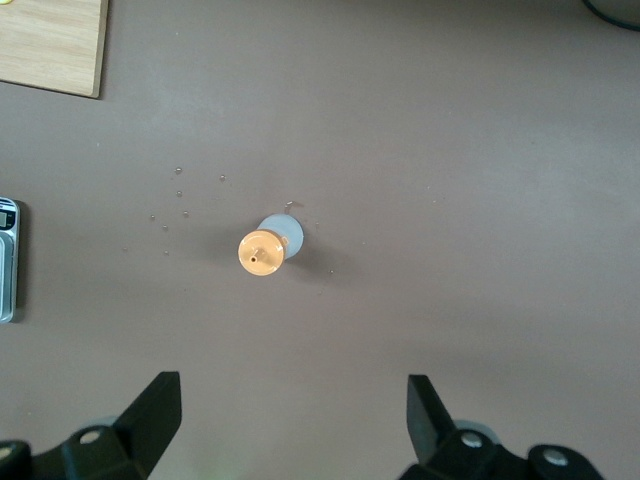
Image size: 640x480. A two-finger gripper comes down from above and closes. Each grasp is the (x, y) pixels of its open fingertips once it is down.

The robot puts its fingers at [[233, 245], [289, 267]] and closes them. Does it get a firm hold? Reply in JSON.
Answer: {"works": true}

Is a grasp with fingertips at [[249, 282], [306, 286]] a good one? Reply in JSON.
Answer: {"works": false, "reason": "misses"}

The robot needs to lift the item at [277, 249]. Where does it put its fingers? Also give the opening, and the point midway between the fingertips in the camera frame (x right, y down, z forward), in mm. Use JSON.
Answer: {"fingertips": [[243, 227], [285, 272]], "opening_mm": 73, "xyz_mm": [-69, 10, 465]}

